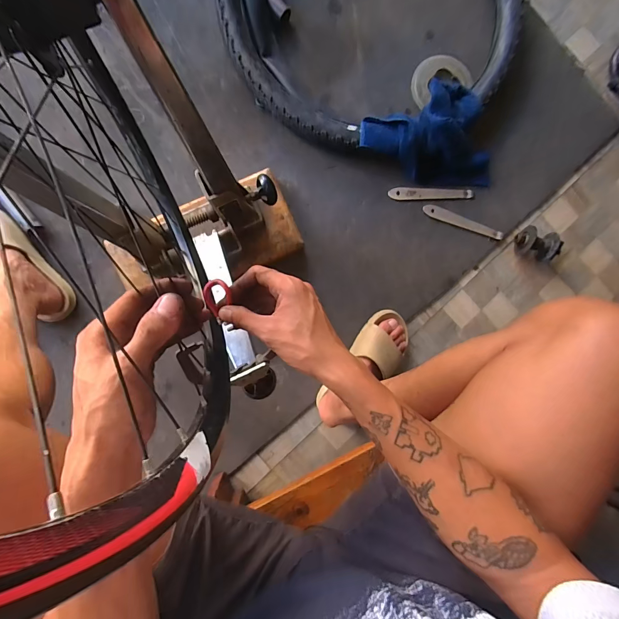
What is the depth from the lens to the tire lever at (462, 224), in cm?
75.5
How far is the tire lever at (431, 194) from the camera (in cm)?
75.5
